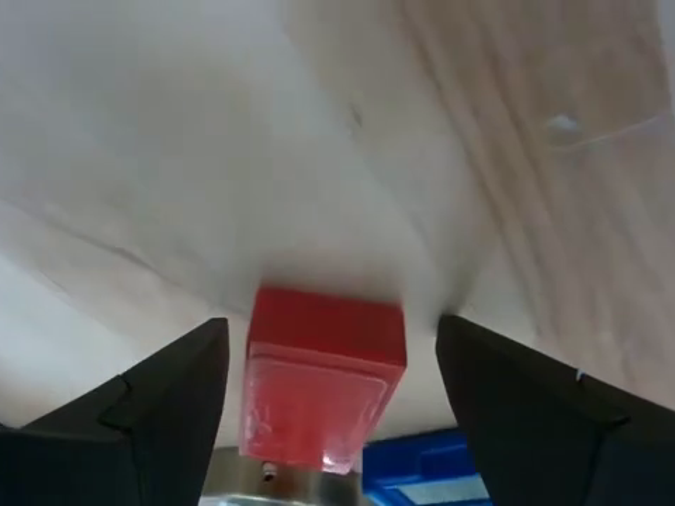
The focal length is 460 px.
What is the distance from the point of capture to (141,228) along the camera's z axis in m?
0.10

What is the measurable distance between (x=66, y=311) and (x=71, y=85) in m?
0.07

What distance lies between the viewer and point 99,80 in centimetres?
7.8

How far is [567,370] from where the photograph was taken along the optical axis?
79mm

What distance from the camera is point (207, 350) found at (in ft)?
0.28

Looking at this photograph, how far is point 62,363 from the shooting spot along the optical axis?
14.4cm

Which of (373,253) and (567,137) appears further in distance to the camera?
(373,253)

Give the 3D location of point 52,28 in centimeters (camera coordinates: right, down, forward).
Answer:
(-4.8, -3.8, 7.2)

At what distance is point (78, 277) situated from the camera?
114 mm

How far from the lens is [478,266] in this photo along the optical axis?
0.11 meters

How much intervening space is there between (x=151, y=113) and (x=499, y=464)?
0.09 meters

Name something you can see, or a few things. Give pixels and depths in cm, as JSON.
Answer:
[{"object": "small red block", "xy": [324, 368], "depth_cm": 10.4}]

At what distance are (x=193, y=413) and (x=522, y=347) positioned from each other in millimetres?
61

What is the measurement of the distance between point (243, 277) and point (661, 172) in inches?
3.47

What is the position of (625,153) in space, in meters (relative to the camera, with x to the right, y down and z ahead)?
(0.051, -0.018, 0.085)

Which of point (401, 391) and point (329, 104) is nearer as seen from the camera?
point (329, 104)

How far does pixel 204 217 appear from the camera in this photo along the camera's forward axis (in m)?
0.10

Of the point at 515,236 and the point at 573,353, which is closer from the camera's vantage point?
the point at 515,236
